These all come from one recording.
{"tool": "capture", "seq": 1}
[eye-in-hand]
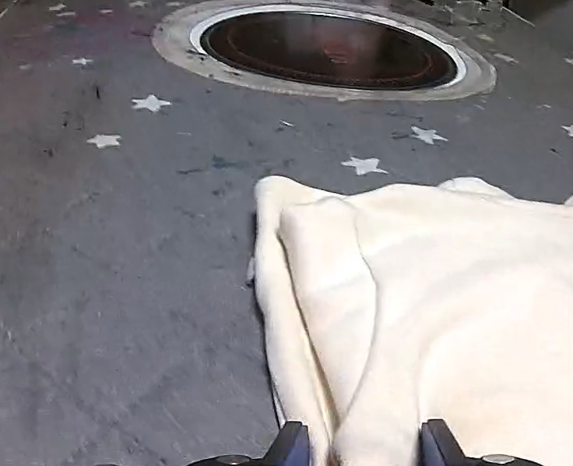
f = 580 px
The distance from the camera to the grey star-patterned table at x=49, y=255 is 24 cm.
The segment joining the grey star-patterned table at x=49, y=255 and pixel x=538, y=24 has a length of 311 cm.
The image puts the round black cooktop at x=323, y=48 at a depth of 52 cm.
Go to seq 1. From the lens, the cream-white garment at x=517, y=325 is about 19 cm away.
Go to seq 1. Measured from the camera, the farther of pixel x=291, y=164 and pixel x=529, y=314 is pixel x=291, y=164.
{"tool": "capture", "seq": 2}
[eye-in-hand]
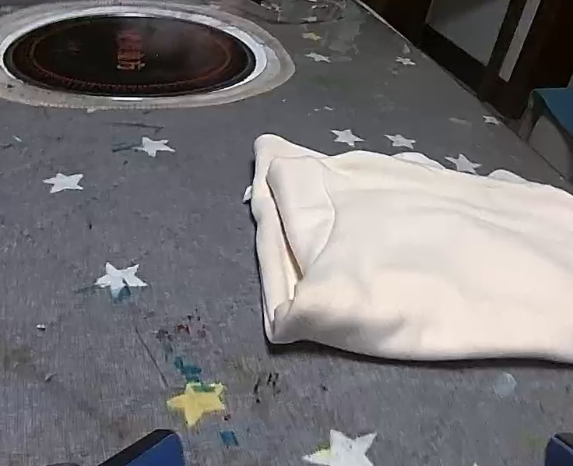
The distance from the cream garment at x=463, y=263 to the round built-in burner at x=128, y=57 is 37 cm.
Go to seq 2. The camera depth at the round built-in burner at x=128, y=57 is 50 cm.
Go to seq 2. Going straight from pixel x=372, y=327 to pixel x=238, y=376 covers 6 cm.
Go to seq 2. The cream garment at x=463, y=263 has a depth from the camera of 28 cm.
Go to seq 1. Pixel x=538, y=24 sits 276 cm from the camera.
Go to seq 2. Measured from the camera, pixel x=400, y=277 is 26 cm away.
